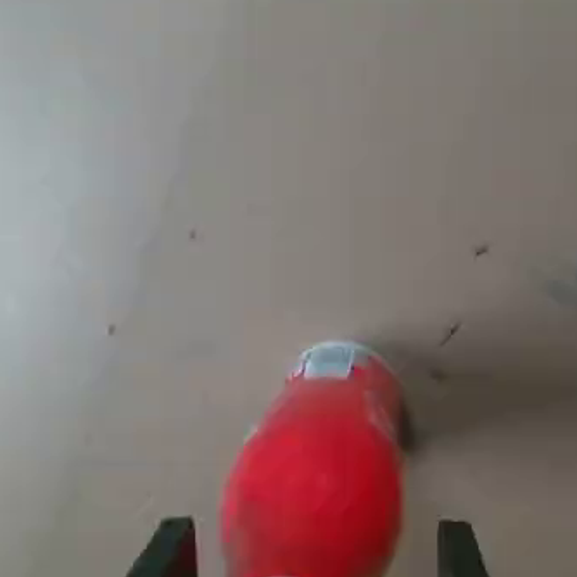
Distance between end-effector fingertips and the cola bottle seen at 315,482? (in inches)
Roughly 0.6 in.
